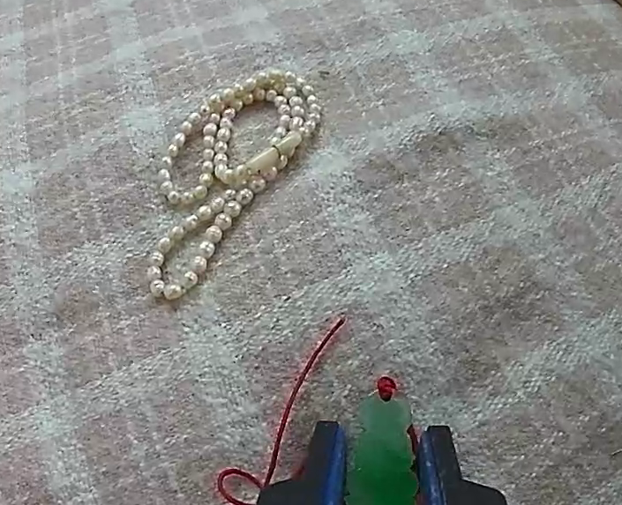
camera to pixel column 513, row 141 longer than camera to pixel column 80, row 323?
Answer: yes
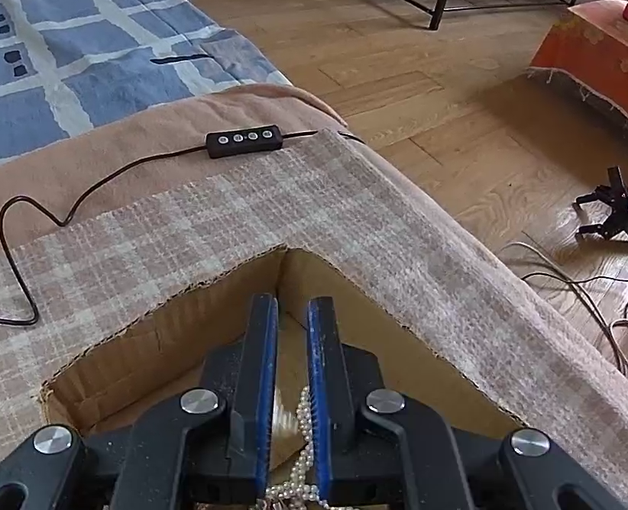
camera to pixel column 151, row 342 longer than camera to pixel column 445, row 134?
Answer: no
